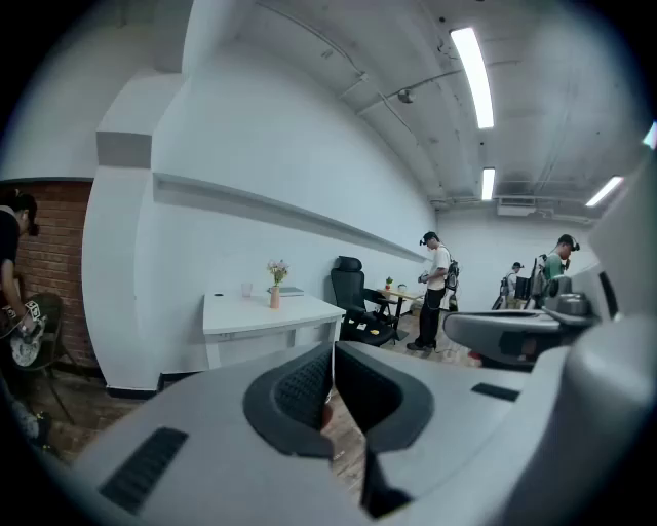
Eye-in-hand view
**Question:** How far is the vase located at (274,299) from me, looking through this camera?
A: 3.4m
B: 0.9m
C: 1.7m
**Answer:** B: 0.9m

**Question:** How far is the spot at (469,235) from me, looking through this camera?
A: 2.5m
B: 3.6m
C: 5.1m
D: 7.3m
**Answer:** B: 3.6m

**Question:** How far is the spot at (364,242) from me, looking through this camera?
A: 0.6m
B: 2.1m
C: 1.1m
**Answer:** B: 2.1m

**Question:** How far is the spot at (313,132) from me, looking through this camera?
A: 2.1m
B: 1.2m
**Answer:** B: 1.2m

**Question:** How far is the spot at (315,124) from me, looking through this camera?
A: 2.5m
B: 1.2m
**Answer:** B: 1.2m

